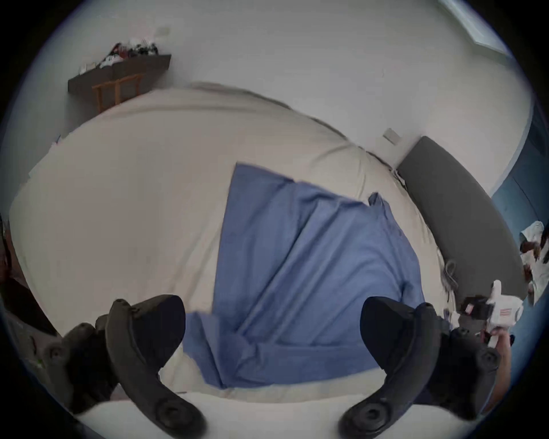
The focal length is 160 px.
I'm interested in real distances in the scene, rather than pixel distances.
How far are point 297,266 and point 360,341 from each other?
0.208 m

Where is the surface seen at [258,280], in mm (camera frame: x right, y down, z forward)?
(-26, 99, 256)

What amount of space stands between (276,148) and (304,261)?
1.472ft

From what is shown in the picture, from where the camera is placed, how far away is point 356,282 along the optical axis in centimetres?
32.4

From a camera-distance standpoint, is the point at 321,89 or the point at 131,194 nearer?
the point at 131,194

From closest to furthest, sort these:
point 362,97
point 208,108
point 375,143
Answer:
point 208,108, point 362,97, point 375,143

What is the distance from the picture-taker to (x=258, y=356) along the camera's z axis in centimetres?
17.7

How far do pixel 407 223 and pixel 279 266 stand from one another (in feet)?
2.682

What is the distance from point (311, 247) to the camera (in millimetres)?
339

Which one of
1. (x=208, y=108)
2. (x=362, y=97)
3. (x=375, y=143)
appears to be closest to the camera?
(x=208, y=108)

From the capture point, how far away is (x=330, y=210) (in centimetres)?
45.1

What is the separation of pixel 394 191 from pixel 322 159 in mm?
689

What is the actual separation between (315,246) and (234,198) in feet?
0.679

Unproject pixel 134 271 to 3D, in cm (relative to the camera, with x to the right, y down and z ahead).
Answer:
(-21.5, 7.9, 18.1)

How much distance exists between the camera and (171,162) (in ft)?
1.126

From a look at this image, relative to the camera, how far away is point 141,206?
0.246 meters

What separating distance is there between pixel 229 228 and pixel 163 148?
12.74 inches

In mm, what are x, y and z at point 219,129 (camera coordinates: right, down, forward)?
(-208, -338, 527)

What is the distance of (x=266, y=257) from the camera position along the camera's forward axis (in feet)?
0.946

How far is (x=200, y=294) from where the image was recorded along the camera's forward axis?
20.8cm

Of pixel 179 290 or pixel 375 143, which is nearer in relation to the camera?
pixel 179 290

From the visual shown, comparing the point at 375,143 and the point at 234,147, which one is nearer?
the point at 234,147

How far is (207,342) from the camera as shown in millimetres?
170
